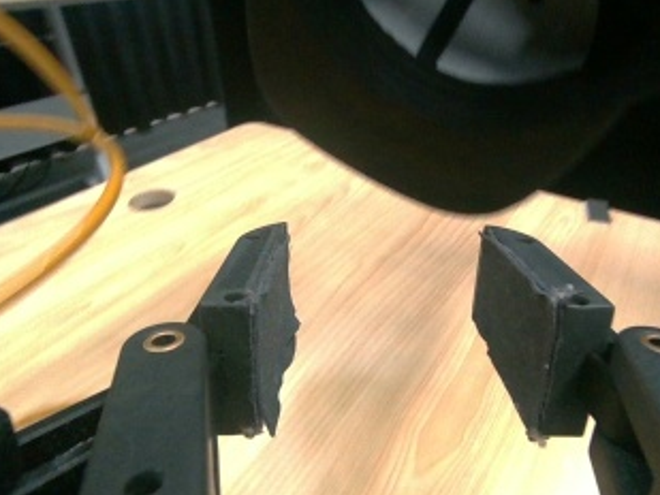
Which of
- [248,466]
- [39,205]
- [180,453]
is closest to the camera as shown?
[180,453]

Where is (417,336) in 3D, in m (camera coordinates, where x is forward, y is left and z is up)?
(0.334, -0.064, -0.064)

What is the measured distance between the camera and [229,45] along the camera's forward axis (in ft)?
4.807

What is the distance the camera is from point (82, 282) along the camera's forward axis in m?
0.397

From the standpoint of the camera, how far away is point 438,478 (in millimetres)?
245

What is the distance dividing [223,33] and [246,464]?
1.455 m

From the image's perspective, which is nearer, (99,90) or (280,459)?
(280,459)

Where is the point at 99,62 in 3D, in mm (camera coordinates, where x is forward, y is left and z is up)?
(2106, 1045, 839)

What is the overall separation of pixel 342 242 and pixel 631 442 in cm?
37.6

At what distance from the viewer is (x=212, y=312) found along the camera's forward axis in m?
0.074

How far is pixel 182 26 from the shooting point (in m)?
2.346

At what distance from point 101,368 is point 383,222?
27.8 cm

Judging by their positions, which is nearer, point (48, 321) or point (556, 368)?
point (556, 368)

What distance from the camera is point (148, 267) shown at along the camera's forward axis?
0.413 m

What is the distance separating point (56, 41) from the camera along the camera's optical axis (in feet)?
4.995

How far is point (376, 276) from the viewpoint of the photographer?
0.393 meters

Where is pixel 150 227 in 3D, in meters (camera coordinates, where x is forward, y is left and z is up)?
(0.471, 0.181, 0.021)

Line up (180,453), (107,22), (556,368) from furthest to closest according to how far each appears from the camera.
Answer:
(107,22) > (556,368) > (180,453)

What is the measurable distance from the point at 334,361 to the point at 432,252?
15.7 centimetres

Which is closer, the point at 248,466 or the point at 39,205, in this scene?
the point at 248,466

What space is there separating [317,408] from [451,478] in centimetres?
8.7

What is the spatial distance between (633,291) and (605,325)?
1.189 ft

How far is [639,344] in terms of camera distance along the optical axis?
6.6 cm
